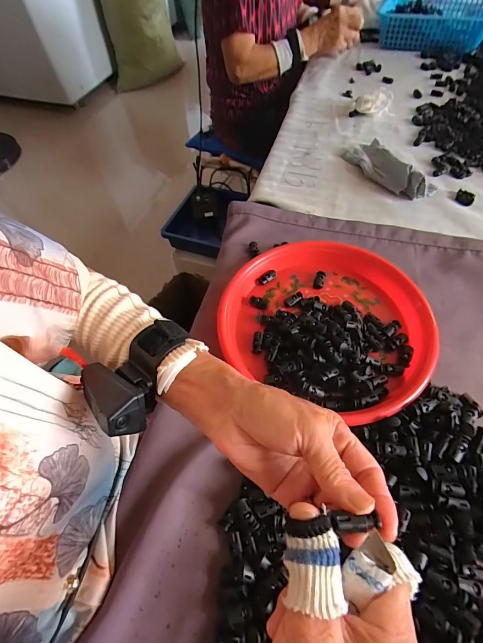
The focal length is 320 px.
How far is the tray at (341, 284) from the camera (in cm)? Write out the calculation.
Opposite edges: (217, 332), (438, 332)
Real size ≈ 27.9 cm
Size in the image = 438 − 217 = 221 px
Depth = focal length × real size / size in the image = 320 × 27.9 / 221 = 40.4 cm
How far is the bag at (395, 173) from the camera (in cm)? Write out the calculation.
Opposite edges: (352, 145), (424, 197)
Real size ≈ 15.8 cm
Size in the image = √((424 − 352)² + (197 − 145)²) = 89 px
Depth = focal length × real size / size in the image = 320 × 15.8 / 89 = 56.8 cm
